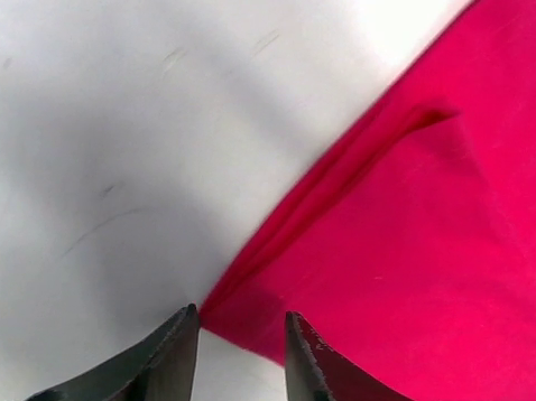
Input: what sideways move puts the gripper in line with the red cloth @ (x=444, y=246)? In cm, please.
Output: right: 8.9 cm
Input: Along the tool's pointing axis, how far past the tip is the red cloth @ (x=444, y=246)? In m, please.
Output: 0.052 m
